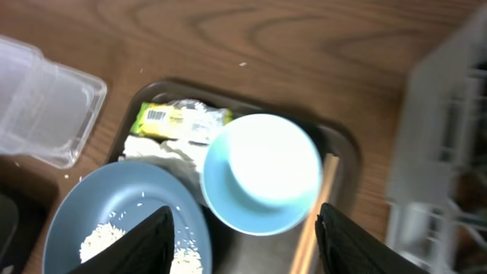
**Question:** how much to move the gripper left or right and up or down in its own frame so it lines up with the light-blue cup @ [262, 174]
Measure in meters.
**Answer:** 0.024 right, then 0.090 down

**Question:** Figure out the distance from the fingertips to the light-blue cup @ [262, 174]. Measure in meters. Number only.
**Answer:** 0.196

